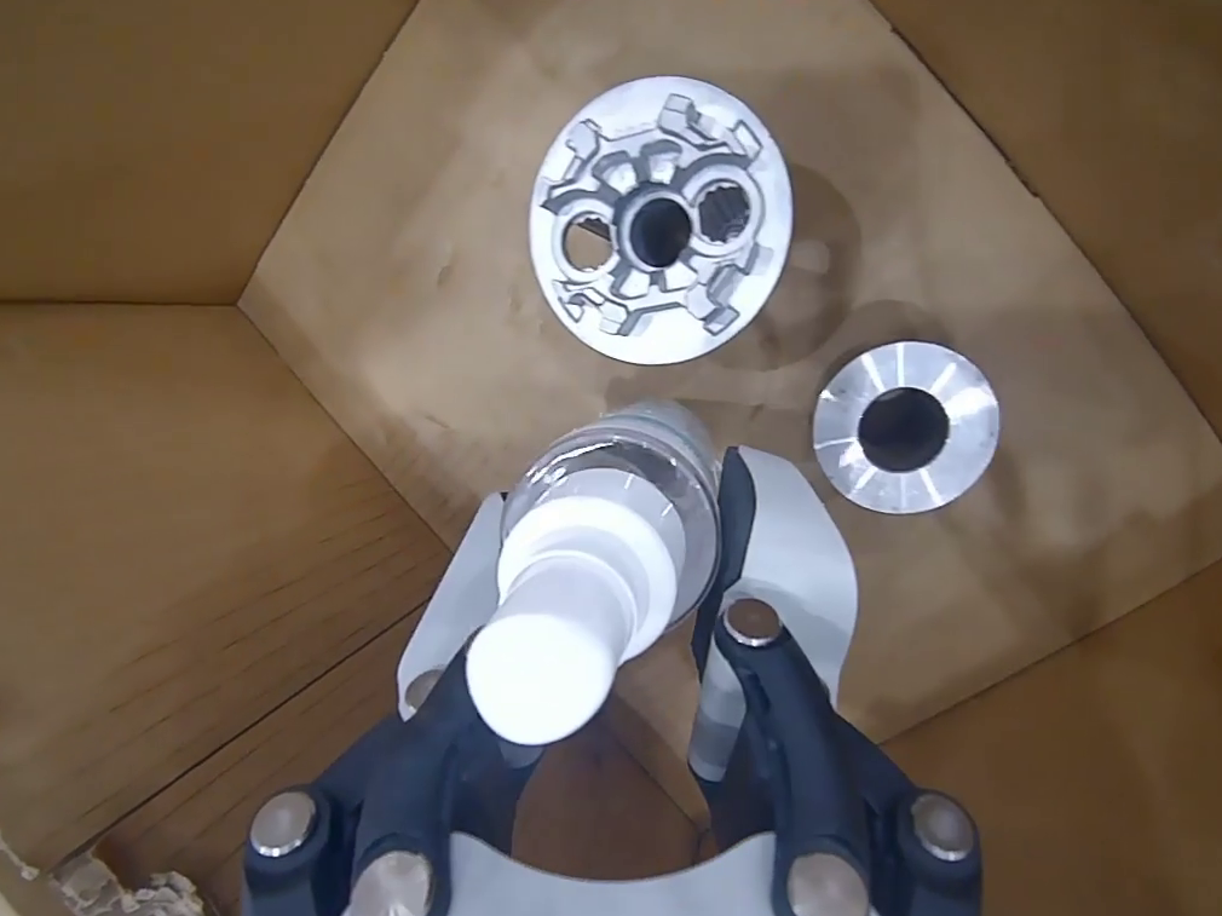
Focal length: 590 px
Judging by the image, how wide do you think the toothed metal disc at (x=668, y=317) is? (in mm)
Close to 60 millimeters.
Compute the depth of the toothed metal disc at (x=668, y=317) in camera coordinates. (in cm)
The depth is 13.3 centimeters.
